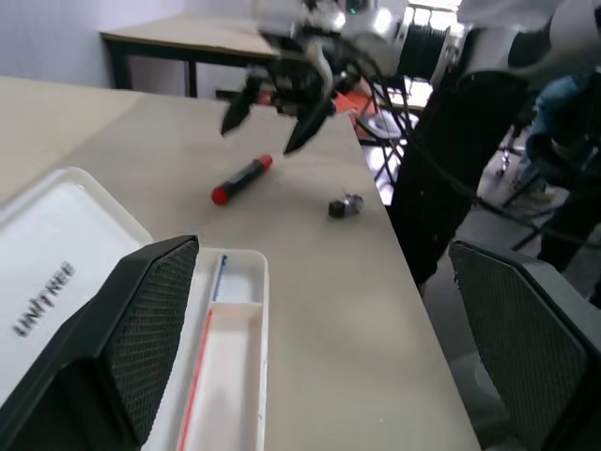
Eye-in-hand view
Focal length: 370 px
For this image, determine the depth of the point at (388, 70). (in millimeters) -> 384 millimeters, roughly.
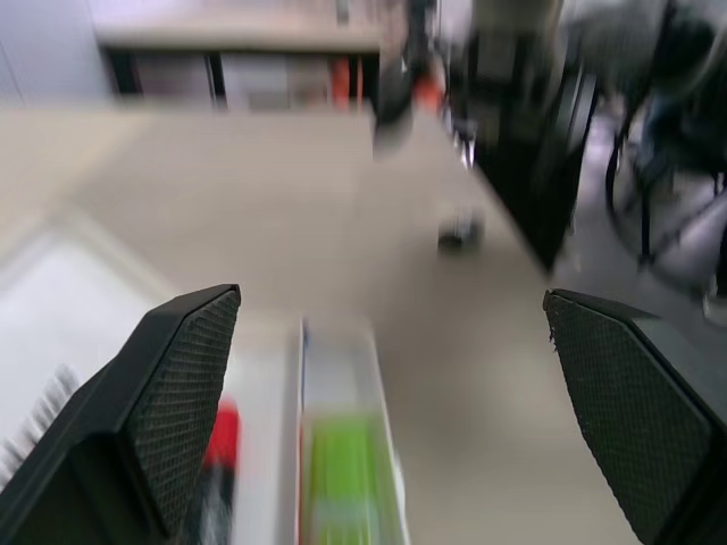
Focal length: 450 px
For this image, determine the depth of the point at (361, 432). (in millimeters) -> 186 millimeters, roughly.
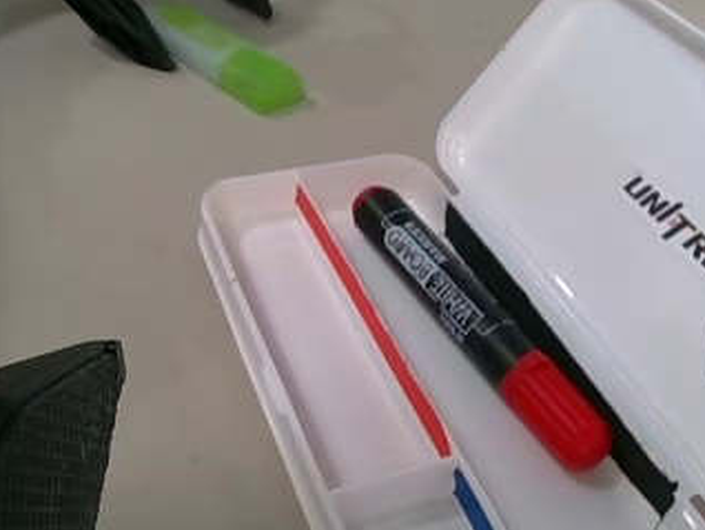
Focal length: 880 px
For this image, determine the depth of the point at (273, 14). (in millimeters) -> 484 millimeters, roughly.
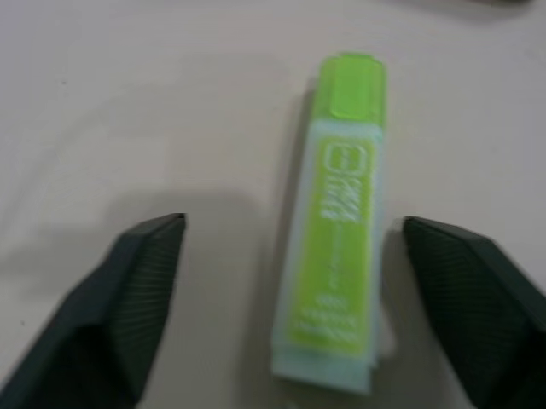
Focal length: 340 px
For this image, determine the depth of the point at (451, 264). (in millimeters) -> 77 millimeters, roughly.
